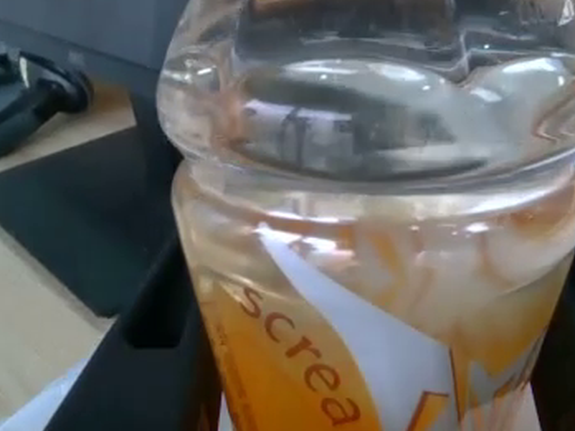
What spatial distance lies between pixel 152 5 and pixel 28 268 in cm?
18.9

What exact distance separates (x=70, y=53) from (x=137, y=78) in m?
0.08

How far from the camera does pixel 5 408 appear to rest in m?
0.25

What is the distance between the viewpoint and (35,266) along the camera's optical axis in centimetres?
34.3

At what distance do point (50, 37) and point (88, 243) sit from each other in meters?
0.13

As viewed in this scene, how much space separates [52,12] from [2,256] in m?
0.16

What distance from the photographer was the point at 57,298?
315mm

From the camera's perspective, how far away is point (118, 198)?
38.6 centimetres

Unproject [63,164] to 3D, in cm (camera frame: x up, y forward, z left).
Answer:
(4.1, 44.3, 17.9)

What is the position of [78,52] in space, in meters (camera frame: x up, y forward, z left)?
(0.091, 0.305, 0.116)

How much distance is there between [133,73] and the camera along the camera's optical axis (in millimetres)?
266

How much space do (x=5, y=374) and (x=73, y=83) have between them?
36.8 cm

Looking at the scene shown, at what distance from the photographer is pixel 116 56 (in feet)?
0.90

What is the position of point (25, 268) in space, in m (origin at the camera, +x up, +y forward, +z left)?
(-0.033, 0.342, 0.161)

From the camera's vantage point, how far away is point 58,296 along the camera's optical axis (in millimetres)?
317

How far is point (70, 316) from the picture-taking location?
30.0 cm

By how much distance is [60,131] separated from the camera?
0.53 metres
